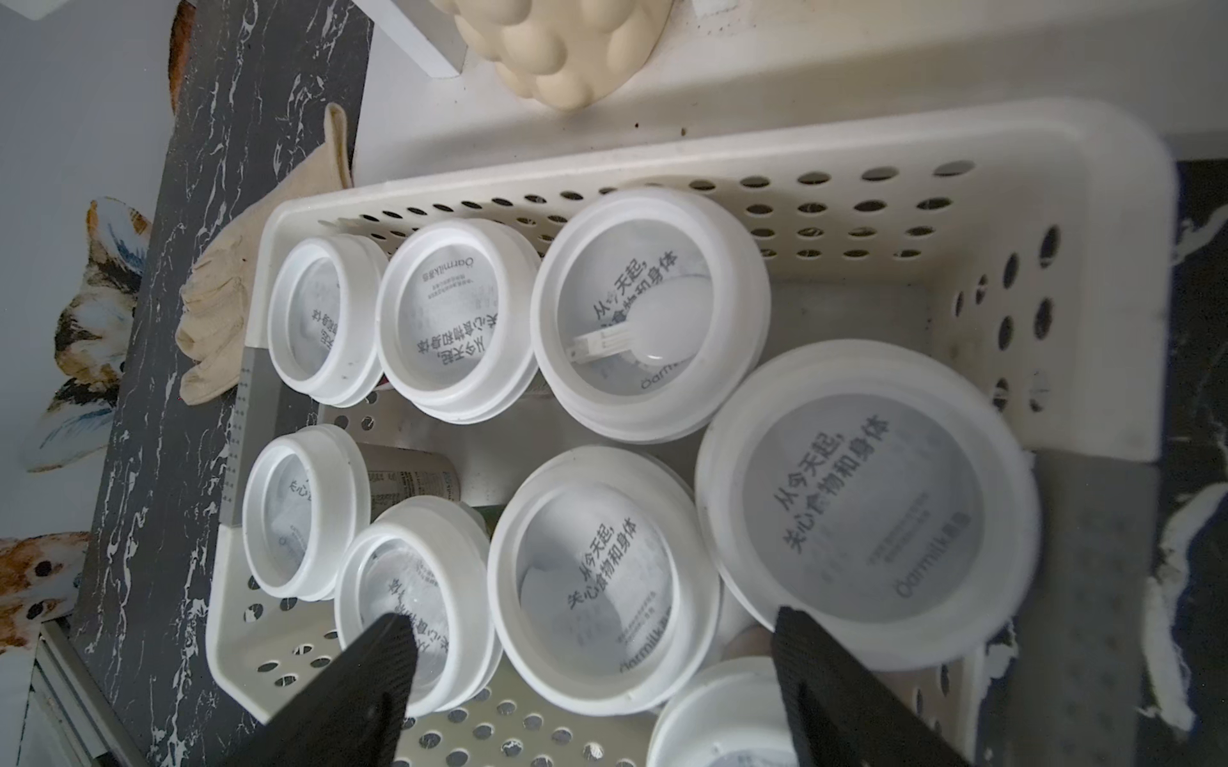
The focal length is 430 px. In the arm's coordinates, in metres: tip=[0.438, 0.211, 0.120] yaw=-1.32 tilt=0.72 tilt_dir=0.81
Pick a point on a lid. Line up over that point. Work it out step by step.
Lid: pixel (605, 571)
Going straight down, the gripper lands at: (638, 597)
Error right in the image ≈ -0.011 m
Error up in the image ≈ 0.005 m
Image right, in the arm's axes = (cos(yaw), sin(yaw)) = (cos(-1.32), sin(-1.32)) = (0.248, -0.969)
Image up, in the arm's axes = (-sin(yaw), cos(yaw)) = (0.969, 0.248)
Move = error right · image right + error up · image up = -0.011 · (0.248, -0.969) + 0.005 · (0.969, 0.248) = (0.002, 0.012) m
New position = tip + move = (0.438, 0.211) + (0.002, 0.012) = (0.440, 0.223) m
Length of the move = √(0.002² + 0.012²) = 0.012 m
Lined up before moving (within 0.02 m)? 0.012 < 0.02, so yes
